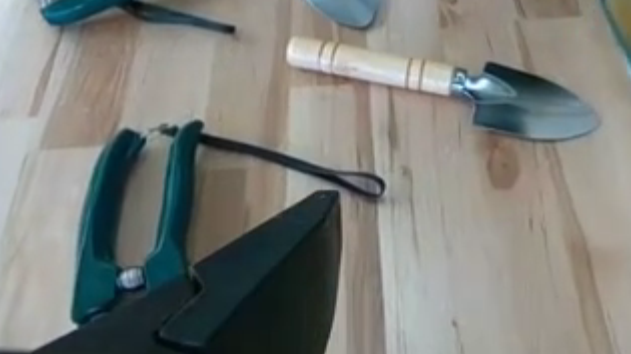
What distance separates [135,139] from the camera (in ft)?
1.145

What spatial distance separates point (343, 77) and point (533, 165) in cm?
11.8

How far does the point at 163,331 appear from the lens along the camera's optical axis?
0.222ft

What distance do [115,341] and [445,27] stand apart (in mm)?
347

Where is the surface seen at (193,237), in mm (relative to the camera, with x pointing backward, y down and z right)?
(-329, 28, -56)

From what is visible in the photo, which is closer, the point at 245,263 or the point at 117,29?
the point at 245,263

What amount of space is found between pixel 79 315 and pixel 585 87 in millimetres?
277

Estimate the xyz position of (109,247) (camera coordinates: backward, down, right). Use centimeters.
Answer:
(-32.3, 3.1, -9.2)

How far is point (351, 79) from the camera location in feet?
1.209

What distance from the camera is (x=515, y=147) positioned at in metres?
0.333

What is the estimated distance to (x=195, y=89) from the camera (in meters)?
0.377

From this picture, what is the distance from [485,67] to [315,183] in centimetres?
11.6

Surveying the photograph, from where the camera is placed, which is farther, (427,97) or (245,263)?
(427,97)

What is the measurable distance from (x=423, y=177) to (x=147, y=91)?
0.532 feet

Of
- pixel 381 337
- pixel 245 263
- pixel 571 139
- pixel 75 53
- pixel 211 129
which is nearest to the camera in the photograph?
pixel 245 263

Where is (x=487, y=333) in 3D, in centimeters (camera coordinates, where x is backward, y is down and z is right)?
(-28.6, 7.0, 7.7)

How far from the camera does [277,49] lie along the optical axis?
386 mm

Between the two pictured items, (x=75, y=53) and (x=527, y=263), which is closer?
(x=527, y=263)

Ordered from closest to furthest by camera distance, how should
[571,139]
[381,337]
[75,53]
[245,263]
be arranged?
[245,263]
[381,337]
[571,139]
[75,53]

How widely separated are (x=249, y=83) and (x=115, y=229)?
0.344ft

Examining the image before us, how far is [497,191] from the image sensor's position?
0.321 m

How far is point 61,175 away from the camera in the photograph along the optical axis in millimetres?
356

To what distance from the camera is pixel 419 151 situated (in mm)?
339
